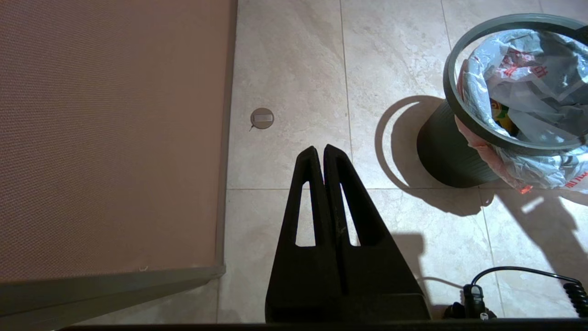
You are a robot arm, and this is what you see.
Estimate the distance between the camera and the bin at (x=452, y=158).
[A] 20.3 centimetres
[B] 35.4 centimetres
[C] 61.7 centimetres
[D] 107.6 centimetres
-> C
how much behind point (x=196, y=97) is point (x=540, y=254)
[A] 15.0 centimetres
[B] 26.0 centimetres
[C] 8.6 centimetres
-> A
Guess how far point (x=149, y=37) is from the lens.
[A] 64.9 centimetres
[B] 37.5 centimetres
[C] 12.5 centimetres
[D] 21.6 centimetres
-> B
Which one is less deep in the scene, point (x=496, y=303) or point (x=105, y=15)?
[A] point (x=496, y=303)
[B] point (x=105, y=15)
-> B
